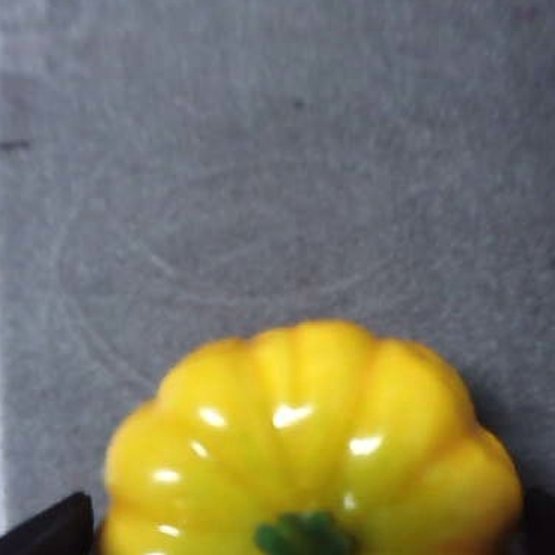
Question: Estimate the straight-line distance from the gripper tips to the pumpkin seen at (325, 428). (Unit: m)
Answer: Distance is 0.022 m.

